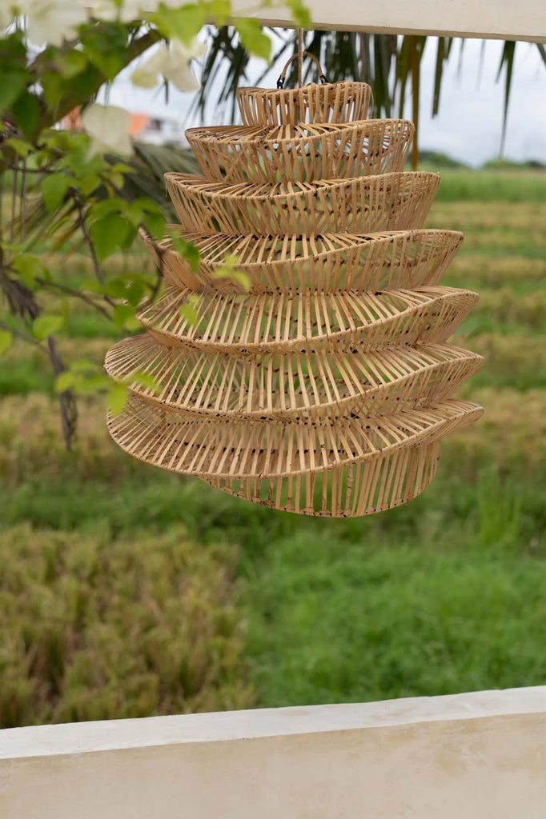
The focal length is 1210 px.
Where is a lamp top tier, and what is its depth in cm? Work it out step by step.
Position in the image: (304, 105)
Edge pixels: (238, 106), (370, 100)
Size in the image = sqrt((370 - 238)**2 + (106 - 100)**2) = 132 px
True size ~ 17.3 cm
Depth = focal length * true size / size in the image = 1210 * 17.3 / 132 = 158.6 cm
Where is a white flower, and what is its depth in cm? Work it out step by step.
Position in the image: (170, 65)
Edge pixels: (132, 81), (206, 49)
Size in the image = sqrt((206 - 132)**2 + (81 - 49)**2) = 81 px
True size ~ 7.4 cm
Depth = focal length * true size / size in the image = 1210 * 7.4 / 81 = 110.5 cm
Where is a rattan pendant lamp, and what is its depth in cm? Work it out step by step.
Position in the image: (302, 317)
Edge pixels: (288, 510), (321, 74)
Size in the image = sqrt((321 - 288)**2 + (510 - 74)**2) = 437 px
True size ~ 55.7 cm
Depth = focal length * true size / size in the image = 1210 * 55.7 / 437 = 154.2 cm
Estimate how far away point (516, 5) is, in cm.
181.8
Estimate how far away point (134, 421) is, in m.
1.615
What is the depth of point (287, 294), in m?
1.532
